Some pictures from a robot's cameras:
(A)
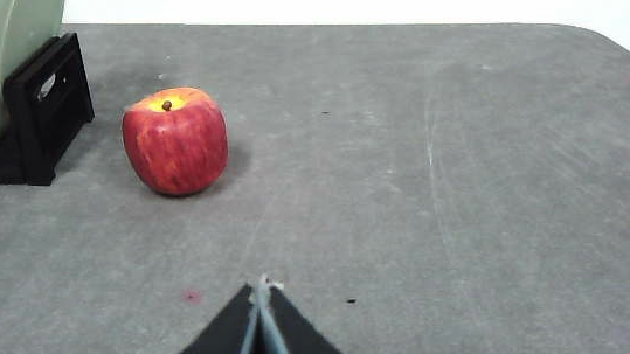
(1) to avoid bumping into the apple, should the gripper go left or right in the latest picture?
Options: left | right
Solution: right
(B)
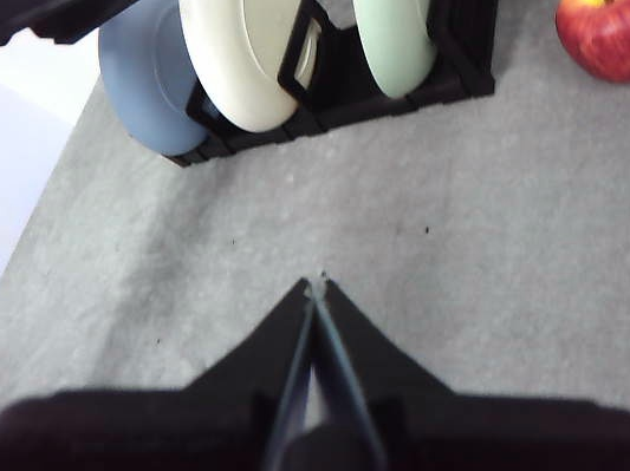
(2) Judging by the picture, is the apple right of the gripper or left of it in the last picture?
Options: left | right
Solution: right
